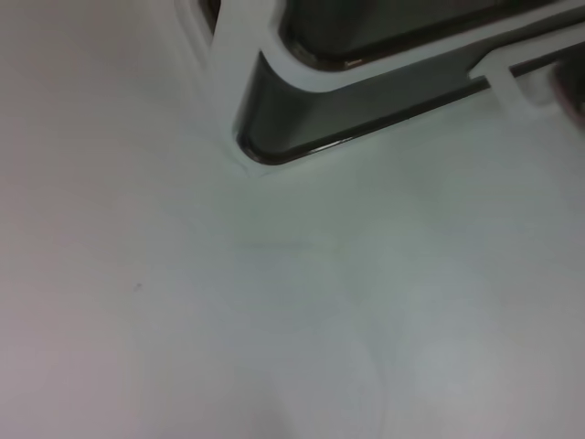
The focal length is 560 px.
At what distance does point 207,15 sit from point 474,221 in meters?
0.16

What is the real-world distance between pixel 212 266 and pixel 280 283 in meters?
0.03

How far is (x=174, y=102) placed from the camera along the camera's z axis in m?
0.26

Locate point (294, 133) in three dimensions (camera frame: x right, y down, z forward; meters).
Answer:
(0.001, -0.039, 0.235)

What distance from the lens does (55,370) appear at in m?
0.25

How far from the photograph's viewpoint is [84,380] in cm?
24.8

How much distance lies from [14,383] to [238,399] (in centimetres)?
9.7

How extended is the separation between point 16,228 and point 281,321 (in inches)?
4.95

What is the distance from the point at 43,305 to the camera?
0.25 m

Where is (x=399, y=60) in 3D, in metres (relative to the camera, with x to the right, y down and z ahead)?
(0.037, -0.057, 0.193)

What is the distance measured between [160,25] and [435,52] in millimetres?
135

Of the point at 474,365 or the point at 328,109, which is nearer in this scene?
the point at 328,109

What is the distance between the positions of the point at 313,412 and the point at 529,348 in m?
0.11

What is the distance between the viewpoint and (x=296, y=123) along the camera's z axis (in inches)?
8.80

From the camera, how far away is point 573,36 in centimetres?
25.1

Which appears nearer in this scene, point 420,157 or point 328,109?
point 328,109

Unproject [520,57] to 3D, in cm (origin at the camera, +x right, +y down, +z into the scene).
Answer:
(10.1, -7.5, 25.0)

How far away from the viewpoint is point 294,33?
17.2 centimetres

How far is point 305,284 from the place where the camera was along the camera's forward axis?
0.870 feet

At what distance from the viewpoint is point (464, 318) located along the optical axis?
275mm
